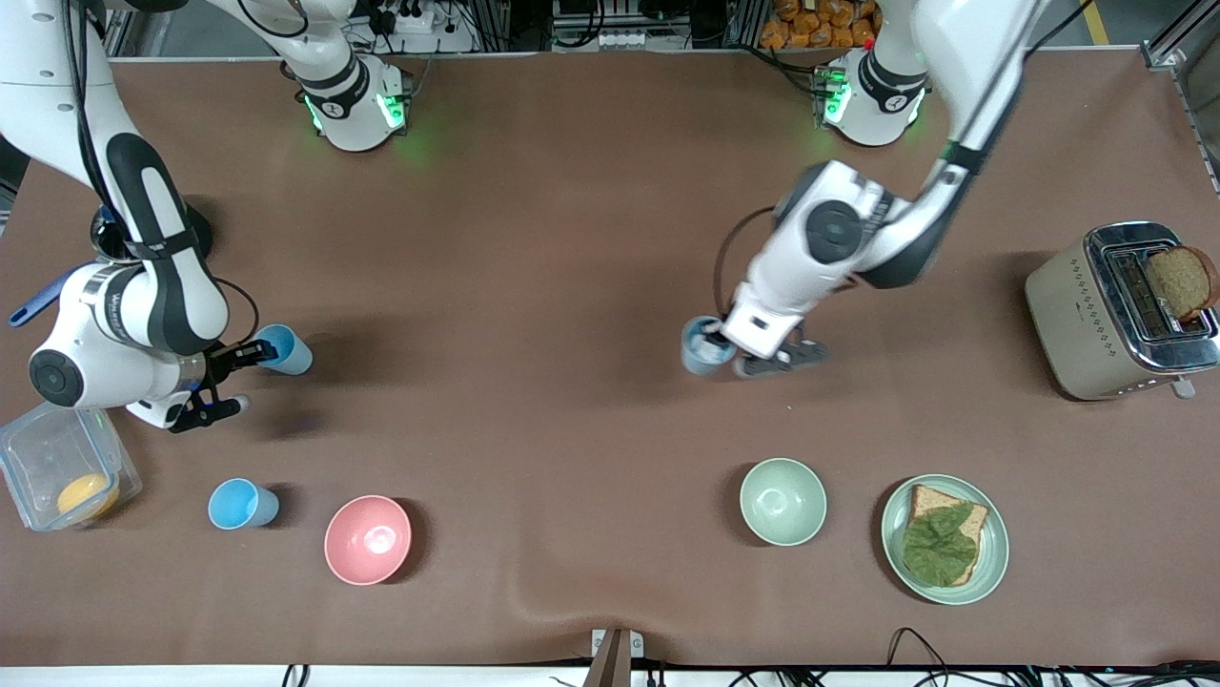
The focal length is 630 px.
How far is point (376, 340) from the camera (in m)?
1.141
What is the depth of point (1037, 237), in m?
1.186
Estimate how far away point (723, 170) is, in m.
1.246
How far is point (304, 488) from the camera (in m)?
1.052
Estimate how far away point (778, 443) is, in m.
1.059
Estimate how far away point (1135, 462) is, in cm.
103.2
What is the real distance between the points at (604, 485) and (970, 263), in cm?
79.0
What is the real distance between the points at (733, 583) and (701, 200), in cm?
69.6
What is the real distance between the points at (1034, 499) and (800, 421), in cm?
38.8
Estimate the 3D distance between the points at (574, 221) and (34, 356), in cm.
80.6
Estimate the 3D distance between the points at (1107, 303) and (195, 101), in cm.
173.5
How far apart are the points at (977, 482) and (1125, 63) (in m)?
0.996
